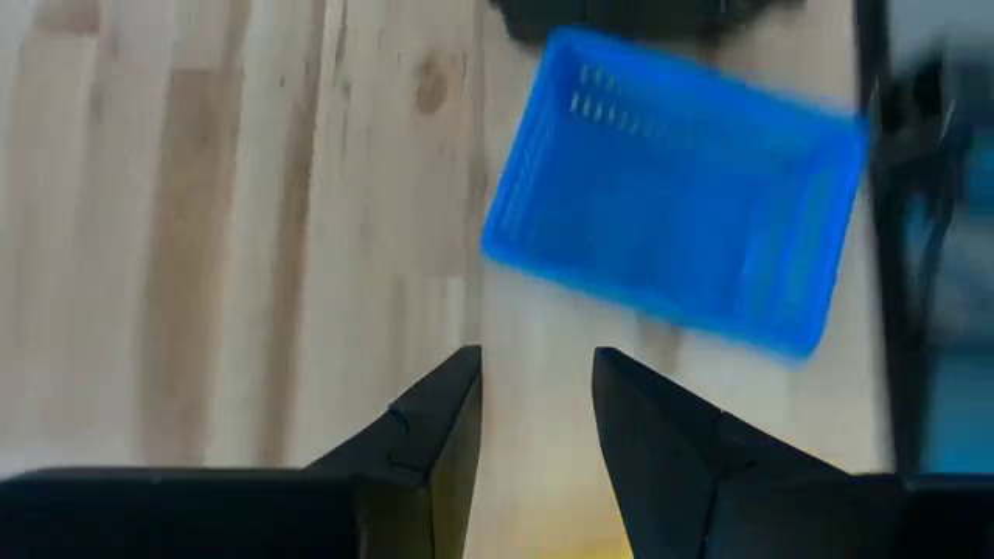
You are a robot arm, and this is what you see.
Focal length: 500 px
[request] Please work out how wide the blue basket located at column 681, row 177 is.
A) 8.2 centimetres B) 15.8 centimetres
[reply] B
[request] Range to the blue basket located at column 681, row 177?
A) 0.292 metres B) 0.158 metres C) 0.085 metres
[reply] A
